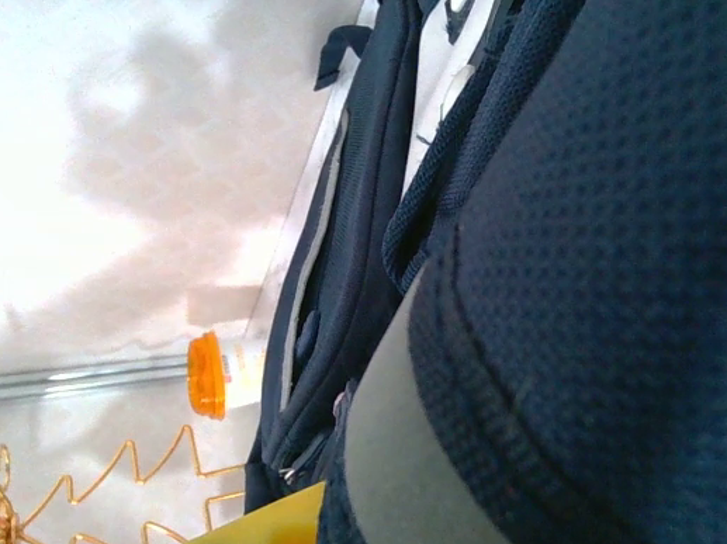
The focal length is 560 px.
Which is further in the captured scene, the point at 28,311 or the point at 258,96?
the point at 28,311

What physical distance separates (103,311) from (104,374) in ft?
0.551

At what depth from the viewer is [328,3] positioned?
44.2 centimetres

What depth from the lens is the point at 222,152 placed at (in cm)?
54.3

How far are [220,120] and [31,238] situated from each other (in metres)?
0.230

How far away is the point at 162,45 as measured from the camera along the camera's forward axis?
43.1 cm

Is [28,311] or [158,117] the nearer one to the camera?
[158,117]

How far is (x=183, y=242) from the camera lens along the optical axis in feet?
2.101

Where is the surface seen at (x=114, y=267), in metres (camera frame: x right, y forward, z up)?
(-0.282, 0.643, 0.005)

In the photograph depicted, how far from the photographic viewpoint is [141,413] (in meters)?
0.845

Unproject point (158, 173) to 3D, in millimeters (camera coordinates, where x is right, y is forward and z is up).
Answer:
(-195, 541, 94)

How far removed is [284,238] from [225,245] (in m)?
0.070

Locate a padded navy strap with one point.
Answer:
(622, 294)

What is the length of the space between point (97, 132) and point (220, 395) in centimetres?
27.9

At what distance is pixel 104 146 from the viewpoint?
49.4 cm

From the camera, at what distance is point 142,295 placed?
2.326ft

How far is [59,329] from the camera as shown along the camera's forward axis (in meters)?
0.720
